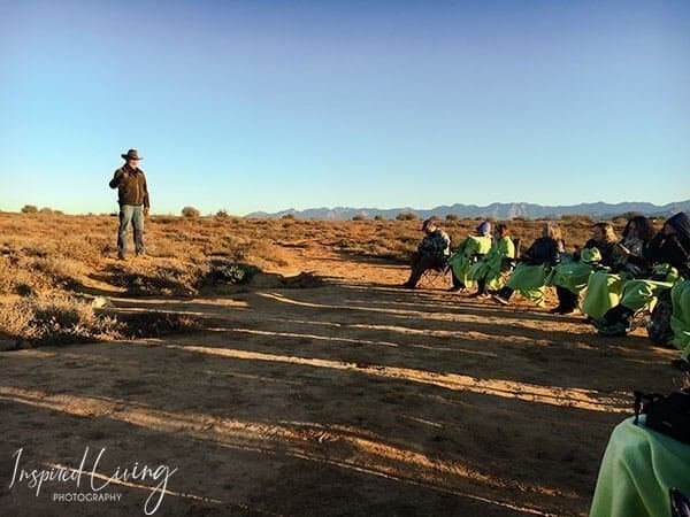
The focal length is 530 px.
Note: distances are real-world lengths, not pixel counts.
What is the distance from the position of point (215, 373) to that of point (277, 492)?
221cm

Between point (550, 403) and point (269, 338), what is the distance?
3313 millimetres

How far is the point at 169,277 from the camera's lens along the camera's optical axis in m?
10.4

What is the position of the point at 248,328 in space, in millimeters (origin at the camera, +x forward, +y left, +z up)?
(6980, 1263, -915)

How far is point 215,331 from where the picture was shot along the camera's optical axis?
6723 mm

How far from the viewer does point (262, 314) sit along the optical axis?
8.13m

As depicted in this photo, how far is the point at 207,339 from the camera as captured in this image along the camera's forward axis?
6289 mm

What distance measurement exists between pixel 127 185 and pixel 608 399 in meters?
9.60

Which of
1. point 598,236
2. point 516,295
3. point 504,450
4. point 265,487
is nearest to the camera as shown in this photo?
point 265,487

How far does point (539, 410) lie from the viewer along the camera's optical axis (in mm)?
4305

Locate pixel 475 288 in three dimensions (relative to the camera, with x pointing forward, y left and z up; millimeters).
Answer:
(11766, -2895, -676)

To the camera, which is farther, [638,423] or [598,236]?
[598,236]

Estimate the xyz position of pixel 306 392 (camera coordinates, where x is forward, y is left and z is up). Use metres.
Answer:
(4.46, 0.32, -1.13)

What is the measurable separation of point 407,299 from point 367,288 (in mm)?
1474

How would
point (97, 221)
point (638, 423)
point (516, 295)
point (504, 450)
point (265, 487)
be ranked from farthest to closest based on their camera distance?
point (97, 221) → point (516, 295) → point (504, 450) → point (265, 487) → point (638, 423)

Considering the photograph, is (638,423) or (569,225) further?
(569,225)

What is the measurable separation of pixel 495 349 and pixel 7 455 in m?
4.92

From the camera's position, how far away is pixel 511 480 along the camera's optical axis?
10.2 ft

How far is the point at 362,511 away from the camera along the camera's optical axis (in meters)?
2.70

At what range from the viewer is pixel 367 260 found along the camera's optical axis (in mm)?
18438

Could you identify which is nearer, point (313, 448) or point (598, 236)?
point (313, 448)

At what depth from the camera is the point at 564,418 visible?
13.6 ft

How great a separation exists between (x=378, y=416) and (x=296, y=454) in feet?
2.87
